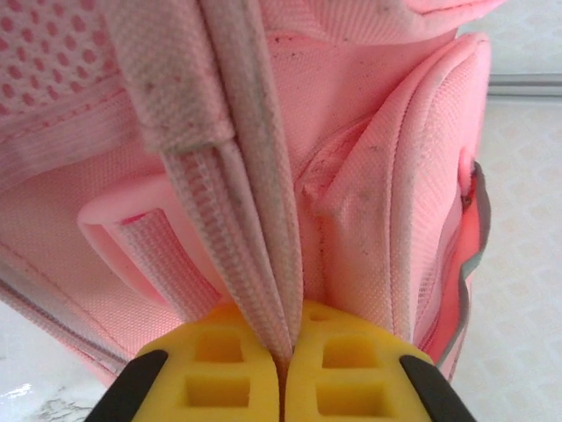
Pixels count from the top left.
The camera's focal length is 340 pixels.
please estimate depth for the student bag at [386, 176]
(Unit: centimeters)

7.7 centimeters.

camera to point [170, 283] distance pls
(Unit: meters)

0.075 meters.

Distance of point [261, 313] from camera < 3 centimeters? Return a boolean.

False

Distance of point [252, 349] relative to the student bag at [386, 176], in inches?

1.8 inches.

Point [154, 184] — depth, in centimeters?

7.0 centimeters.

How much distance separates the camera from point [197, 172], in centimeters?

5.5 centimeters.

